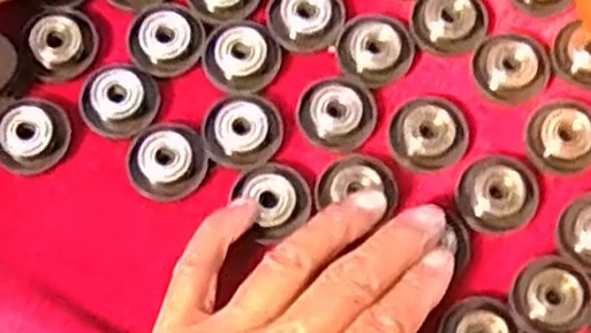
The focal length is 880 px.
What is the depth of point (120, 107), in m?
0.36
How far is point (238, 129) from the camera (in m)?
0.36
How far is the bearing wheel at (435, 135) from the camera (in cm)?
36.7
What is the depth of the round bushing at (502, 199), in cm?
35.8
